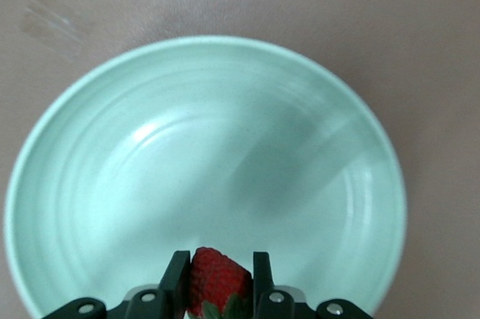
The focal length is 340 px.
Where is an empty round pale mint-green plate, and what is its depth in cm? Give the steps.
Location: (74, 149)
Edge pixels: (9, 179), (401, 173)
Apparent size = √((401 - 9)² + (179 - 173)²) = 392 px
True size ≈ 18.7 cm
Depth = focal length · true size / apparent size = 340 · 18.7 / 392 = 16.2 cm
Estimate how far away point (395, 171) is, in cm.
17.1
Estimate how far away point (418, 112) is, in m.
0.19
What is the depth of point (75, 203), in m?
0.18
